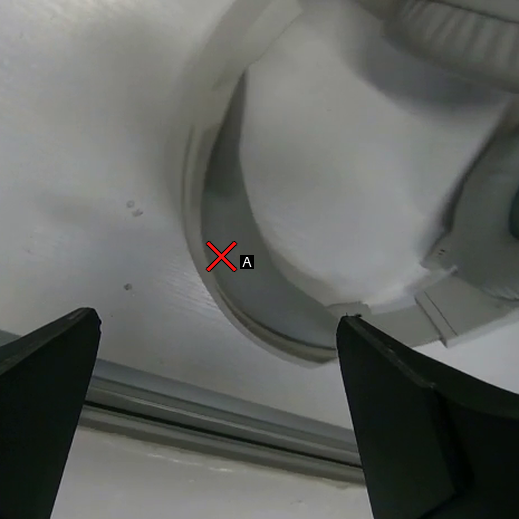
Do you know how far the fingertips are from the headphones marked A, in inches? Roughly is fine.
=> 3 inches
